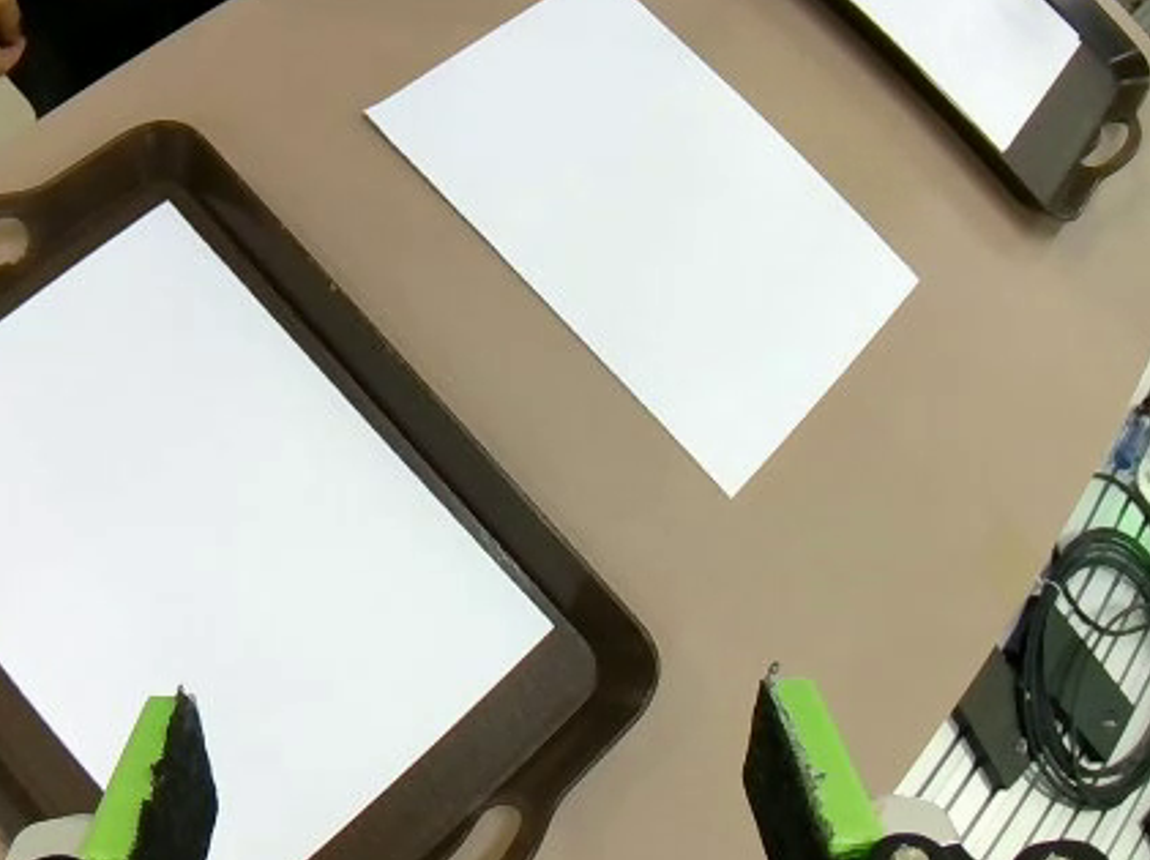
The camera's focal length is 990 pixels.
### Length of the sheet @ (610, 165)? Tell me briefly.
29.5 cm end to end.

### Please tell me the depth of the sheet @ (610, 165) as seen from the camera. Tell me briefly.
Depth: 56.5 cm.

